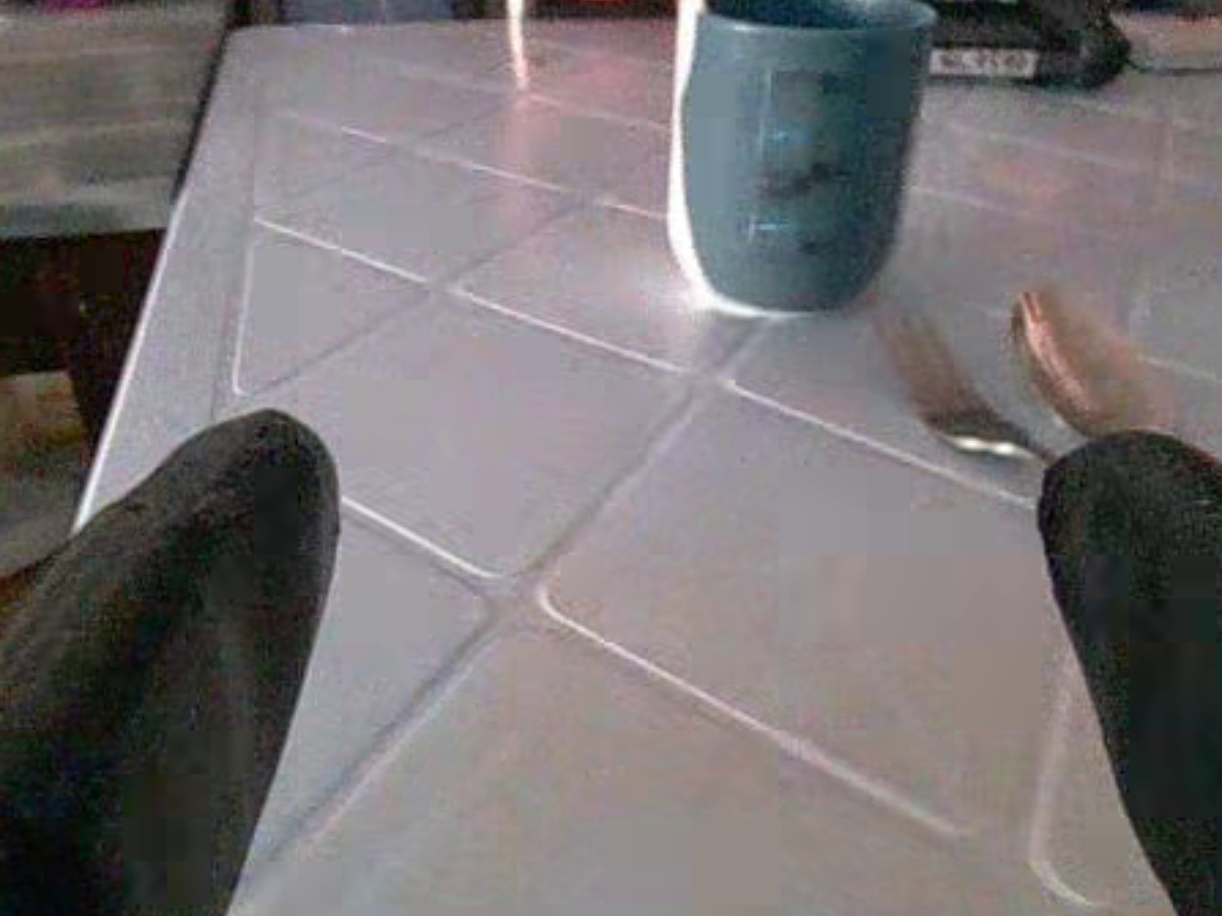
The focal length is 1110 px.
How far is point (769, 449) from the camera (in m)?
0.29
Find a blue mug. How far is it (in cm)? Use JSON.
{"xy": [802, 80], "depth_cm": 30.3}
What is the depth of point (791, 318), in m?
0.35
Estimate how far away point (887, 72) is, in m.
0.31
